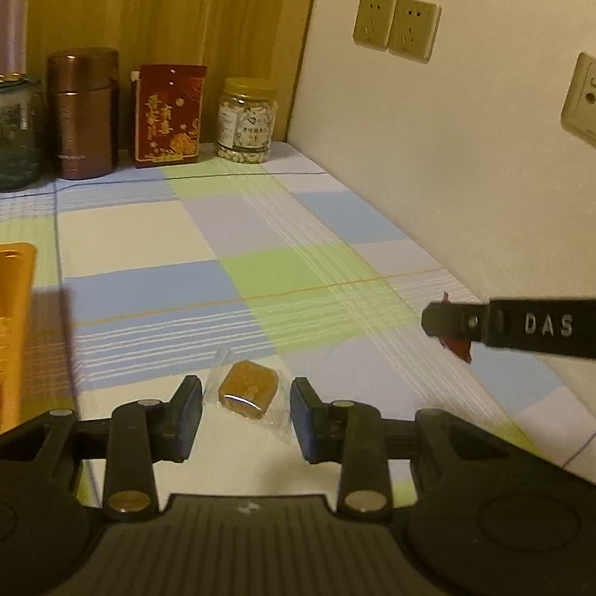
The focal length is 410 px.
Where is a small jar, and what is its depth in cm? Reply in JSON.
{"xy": [247, 103], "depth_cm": 61.5}
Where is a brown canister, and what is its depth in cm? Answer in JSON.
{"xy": [83, 75], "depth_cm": 47.6}
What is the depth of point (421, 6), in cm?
42.2
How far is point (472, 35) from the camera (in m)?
0.373
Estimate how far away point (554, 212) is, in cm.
34.2
